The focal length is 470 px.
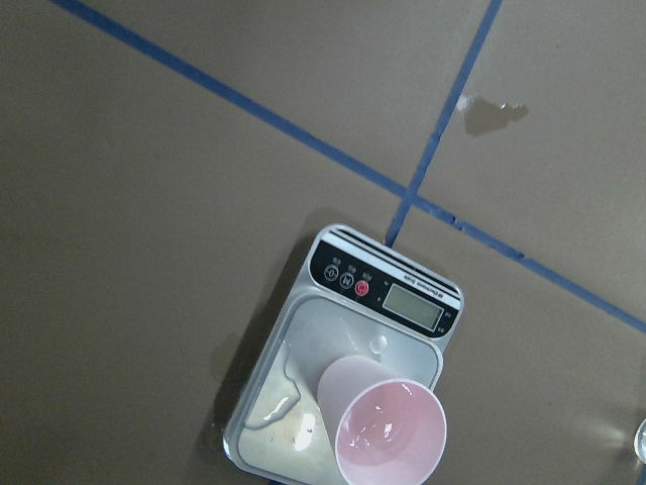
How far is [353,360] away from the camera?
397mm

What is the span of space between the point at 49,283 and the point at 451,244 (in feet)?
1.172

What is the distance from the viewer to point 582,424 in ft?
1.681

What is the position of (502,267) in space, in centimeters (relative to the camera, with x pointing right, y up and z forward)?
(18.1, -2.2, 47.7)

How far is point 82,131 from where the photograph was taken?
0.373m

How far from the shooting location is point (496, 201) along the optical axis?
473 millimetres

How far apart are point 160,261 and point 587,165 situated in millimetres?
441

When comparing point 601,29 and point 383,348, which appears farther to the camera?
point 601,29

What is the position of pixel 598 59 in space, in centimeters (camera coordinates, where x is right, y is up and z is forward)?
(29.0, 19.7, 49.4)

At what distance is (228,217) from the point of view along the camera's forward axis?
1.338 feet

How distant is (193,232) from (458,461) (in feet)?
1.129

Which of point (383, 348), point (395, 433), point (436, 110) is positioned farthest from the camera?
point (436, 110)

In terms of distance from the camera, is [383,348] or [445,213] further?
[445,213]

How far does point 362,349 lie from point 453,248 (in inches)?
5.44

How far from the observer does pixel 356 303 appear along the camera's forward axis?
407mm

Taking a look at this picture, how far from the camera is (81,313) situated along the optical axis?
38.4cm

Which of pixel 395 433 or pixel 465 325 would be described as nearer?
pixel 395 433

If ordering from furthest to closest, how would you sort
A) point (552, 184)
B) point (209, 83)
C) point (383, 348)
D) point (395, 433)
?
point (552, 184), point (383, 348), point (209, 83), point (395, 433)

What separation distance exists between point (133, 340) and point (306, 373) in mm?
148

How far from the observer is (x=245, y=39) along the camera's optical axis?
15.66 inches

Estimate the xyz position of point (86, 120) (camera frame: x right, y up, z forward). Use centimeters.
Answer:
(-18.9, 9.9, 37.3)

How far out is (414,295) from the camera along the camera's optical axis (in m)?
0.420

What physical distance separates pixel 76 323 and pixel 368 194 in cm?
27.4
